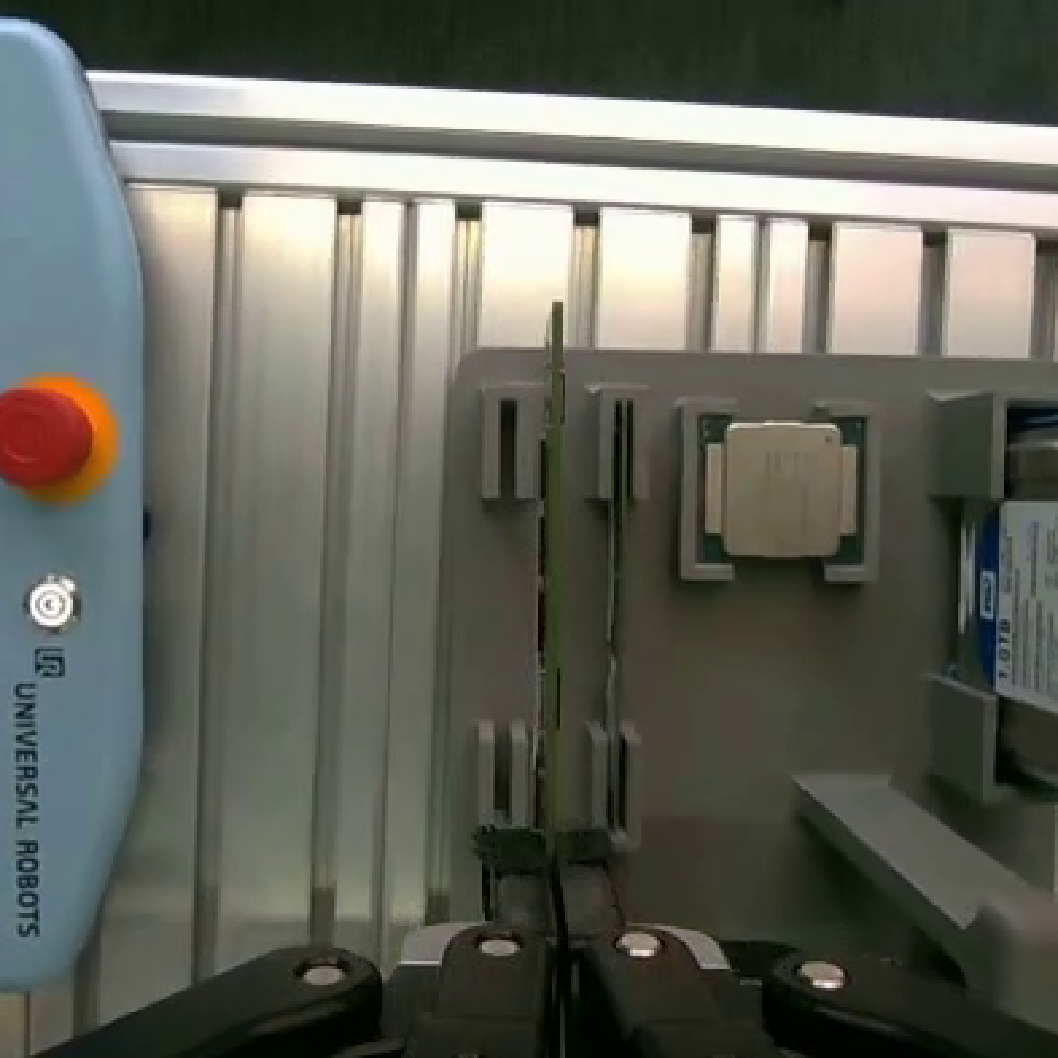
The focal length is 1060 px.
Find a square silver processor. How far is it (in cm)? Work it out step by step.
Location: (782, 469)
Opposite edges: (782, 424), (782, 558)
Apparent size = 558 - 424 = 134 px
Actual size: about 4.3 cm
Distance = focal length * actual size / apparent size = 1060 * 4.3 / 134 = 34.0 cm
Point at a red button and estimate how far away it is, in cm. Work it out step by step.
Location: (33, 437)
Opposite edges: (36, 389), (36, 485)
Apparent size = 485 - 389 = 96 px
Actual size: about 2.7 cm
Distance = focal length * actual size / apparent size = 1060 * 2.7 / 96 = 29.8 cm
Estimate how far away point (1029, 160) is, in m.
0.361
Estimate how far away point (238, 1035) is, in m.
0.089
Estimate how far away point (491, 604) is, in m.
0.354
